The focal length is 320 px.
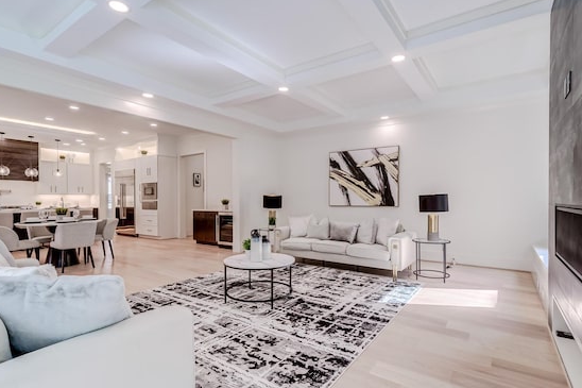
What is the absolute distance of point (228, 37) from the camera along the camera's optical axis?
137 inches

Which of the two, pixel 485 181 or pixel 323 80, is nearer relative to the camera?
pixel 323 80

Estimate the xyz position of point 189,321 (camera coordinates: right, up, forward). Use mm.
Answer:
(-466, -587, 1443)

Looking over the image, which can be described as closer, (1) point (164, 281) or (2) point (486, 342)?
(2) point (486, 342)

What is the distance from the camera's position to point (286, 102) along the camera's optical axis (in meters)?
5.61

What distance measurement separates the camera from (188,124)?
18.5ft

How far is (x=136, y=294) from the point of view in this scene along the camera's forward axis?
374cm

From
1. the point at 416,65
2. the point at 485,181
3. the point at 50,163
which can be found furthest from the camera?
the point at 50,163

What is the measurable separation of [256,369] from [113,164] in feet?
31.0

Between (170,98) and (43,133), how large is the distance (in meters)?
5.31

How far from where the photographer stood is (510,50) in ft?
12.3

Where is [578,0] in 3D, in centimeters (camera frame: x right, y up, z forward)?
(156, 104, 176)

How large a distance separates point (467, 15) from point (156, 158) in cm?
755

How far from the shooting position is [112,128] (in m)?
7.57

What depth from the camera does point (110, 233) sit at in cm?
580

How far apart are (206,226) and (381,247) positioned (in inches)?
177

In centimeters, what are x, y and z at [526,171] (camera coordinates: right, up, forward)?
(353, 33, 478)

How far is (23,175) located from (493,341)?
11.1m

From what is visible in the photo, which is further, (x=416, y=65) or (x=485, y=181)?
(x=485, y=181)

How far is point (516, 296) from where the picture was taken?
3.65 m

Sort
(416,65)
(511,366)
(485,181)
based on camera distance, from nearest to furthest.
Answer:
(511,366)
(416,65)
(485,181)

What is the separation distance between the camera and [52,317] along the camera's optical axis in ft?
3.82

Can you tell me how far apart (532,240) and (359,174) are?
3003 mm
